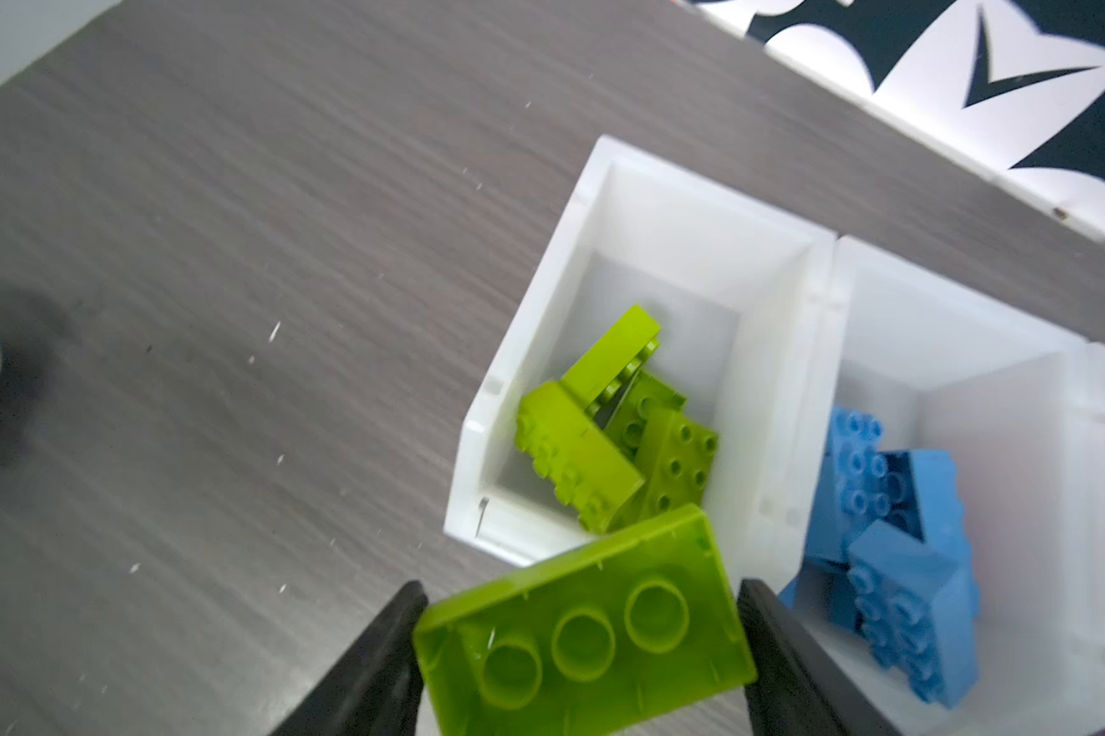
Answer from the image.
Input: In a horizontally flipped copy of this photo, is the studded lime green lego at (596,479) to the right or left of the studs-up brick at (911,583)?
1. right 2. left
Output: 1
Input: If the arm carries something sideways from the studs-up brick at (911,583) to the studded lime green lego at (596,479), which direction does it move across the picture, right or left?
1. left 2. right
Output: 1
